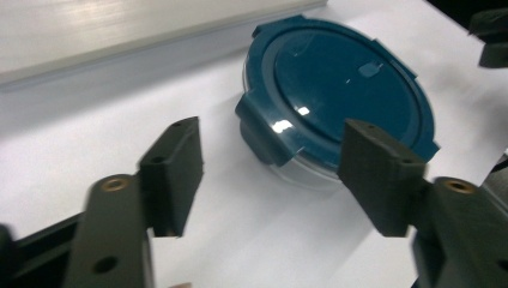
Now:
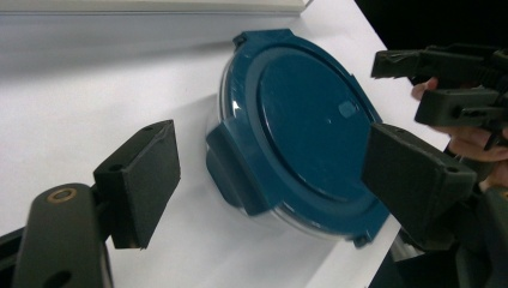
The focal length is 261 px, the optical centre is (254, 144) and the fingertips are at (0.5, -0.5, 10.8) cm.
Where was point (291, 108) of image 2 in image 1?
[307, 76]
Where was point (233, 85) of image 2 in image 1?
[250, 67]
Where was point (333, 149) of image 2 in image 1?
[354, 104]
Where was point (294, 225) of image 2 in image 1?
[320, 171]
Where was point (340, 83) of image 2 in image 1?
[361, 48]
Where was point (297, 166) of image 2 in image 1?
[317, 121]
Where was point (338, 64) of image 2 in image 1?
[357, 33]
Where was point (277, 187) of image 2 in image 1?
[297, 139]
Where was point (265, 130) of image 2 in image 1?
[282, 95]
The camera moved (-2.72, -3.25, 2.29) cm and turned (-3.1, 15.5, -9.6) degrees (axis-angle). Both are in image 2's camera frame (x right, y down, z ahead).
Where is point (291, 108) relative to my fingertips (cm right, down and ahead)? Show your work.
In image 1: (307, 76)
Lens distortion: small
Corrected for the turn = (307, 76) rotated by (3.1, -15.5, 9.6) degrees = (248, 66)
Parallax in x = 248 - 291 = -43 px
Pixels from centre = 248 - 254 = -6 px
Depth = (focal length × move right - pixels from centre × move ahead) / parallax = (261 × (-2.72) - (-6) × 2.29) / (-43) = (-709.92 - (-13.74)) / (-43) = -696.18 / (-43) = 16.2 cm
Right of the camera = (x - centre x) × depth / focal length = (291 - 254) × 16.2 / 261 = 2.3 cm
Down from the camera = (y - centre y) × depth / focal length = (108 - 144) × 16.2 / 261 = -2.2 cm
Offset = (right, down, depth) - fingertips = (2.3, -2.2, 16.2) - (0.5, -0.5, 10.8) = (1.8, -1.7, 5.4) cm
Would closing now pinch that exact spot? no
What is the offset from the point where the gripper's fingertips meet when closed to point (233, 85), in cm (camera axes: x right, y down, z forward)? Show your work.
In image 1: (250, 67)
Lens distortion: small
Corrected for the turn = (250, 67) rotated by (3.1, -15.5, 9.6) degrees = (192, 43)
Parallax in y = 43 - 85 = -42 px
Pixels from centre = 43 - 144 = -101 px
Depth = (focal length × move down - pixels from centre × move ahead) / parallax = (261 × (-3.25) - (-101) × 2.29) / (-42) = (-848.25 - (-231.29)) / (-42) = -616.96 / (-42) = 14.7 cm
Right of the camera = (x - centre x) × depth / focal length = (233 - 254) × 14.7 / 261 = -1.2 cm
Down from the camera = (y - centre y) × depth / focal length = (85 - 144) × 14.7 / 261 = -3.3 cm
Offset = (right, down, depth) - fingertips = (-1.2, -3.3, 14.7) - (0.5, -0.5, 10.8) = (-1.7, -2.8, 3.9) cm
Would closing now pinch that exact spot? no
